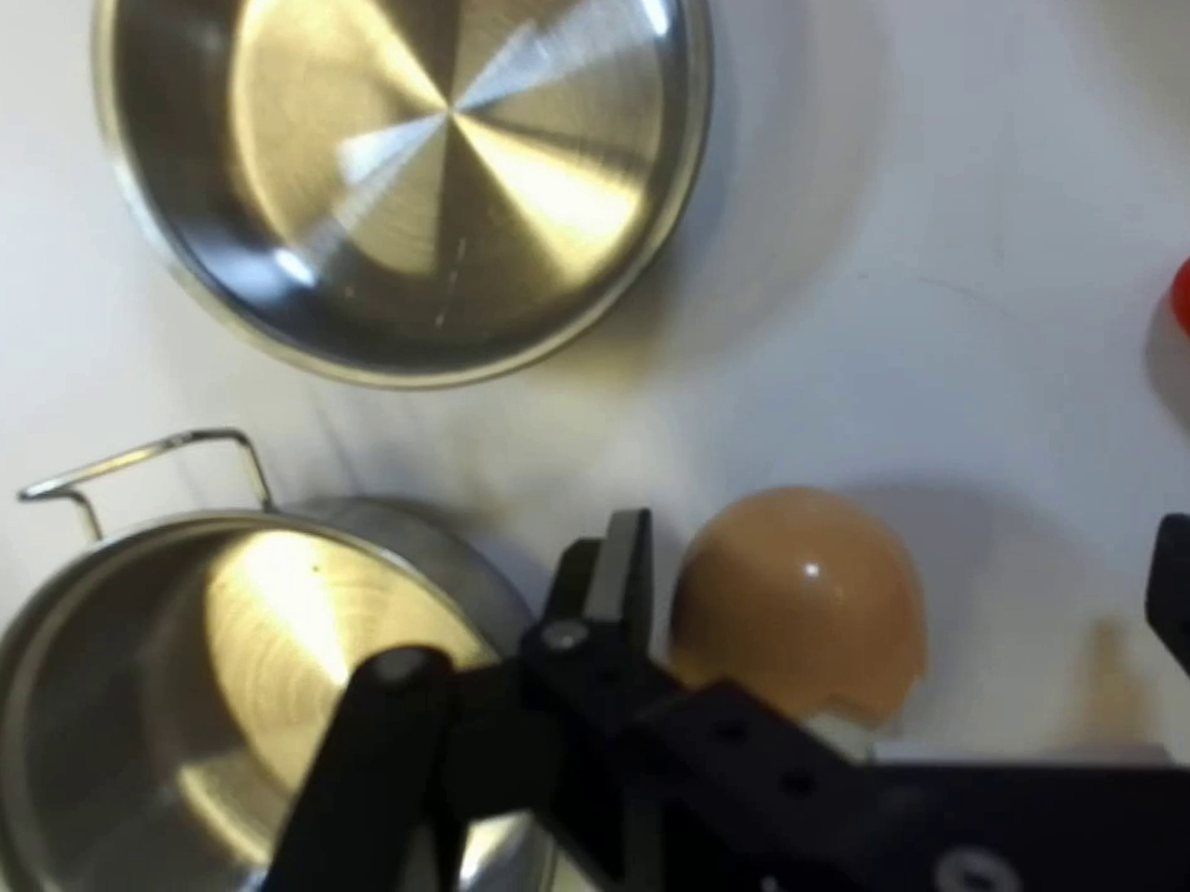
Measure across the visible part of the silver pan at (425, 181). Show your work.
Actual size ≈ 9.3 cm
Edge pixels: (126, 190), (689, 190)
Size in pixels = 689 - 126 = 563 px
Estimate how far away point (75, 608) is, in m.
0.163
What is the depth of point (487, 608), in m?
0.168
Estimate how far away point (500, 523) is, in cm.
18.6
